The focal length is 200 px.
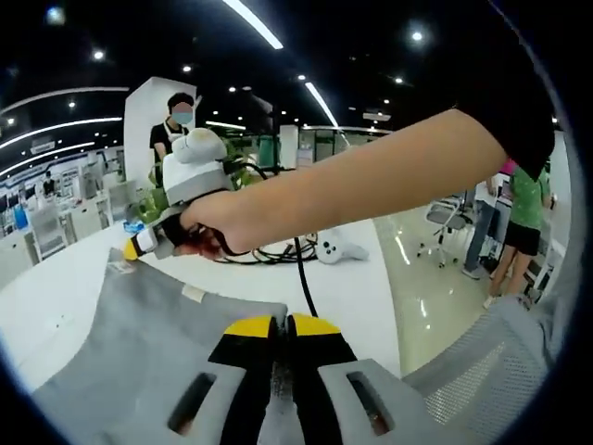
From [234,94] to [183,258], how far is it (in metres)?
4.68

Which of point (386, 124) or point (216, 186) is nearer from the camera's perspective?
point (216, 186)

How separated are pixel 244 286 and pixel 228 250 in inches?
8.14

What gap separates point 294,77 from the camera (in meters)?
3.31

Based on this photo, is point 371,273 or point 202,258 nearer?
point 371,273

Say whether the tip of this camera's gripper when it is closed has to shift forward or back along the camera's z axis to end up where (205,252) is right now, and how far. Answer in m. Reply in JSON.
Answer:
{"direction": "forward", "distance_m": 0.086}

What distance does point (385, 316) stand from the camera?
11.54 inches

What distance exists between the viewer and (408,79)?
8.942 feet

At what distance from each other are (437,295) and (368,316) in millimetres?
1780

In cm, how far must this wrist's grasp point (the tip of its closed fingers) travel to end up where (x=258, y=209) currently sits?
6.9

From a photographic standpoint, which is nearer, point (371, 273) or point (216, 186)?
point (216, 186)

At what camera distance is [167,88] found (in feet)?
7.41

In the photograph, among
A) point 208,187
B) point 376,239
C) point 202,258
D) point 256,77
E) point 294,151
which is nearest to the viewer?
point 208,187

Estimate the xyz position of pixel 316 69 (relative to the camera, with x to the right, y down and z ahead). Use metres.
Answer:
(0.518, -3.104, 2.982)

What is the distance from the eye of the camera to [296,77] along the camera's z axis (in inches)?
130.41

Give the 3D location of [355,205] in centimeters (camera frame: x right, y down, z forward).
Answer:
(4.7, -1.4, 13.6)

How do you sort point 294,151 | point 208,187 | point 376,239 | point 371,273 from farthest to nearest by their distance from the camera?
point 294,151 → point 376,239 → point 371,273 → point 208,187

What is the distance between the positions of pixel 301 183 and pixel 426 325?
1.68 m

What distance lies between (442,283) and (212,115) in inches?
226.75

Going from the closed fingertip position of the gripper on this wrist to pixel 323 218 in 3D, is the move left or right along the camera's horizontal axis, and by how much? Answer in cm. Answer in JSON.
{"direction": "right", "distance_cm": 2.7}

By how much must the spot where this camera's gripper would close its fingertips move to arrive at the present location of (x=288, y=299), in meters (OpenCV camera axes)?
(-0.001, 0.090, 0.228)

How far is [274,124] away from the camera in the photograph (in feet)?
5.93

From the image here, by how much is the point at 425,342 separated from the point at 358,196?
1.55 metres

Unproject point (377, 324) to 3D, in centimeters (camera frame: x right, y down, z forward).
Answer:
(14.8, 16.8, 28.0)

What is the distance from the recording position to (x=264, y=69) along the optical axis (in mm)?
2941

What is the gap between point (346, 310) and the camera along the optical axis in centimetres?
32.1

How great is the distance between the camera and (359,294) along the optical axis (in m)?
0.36
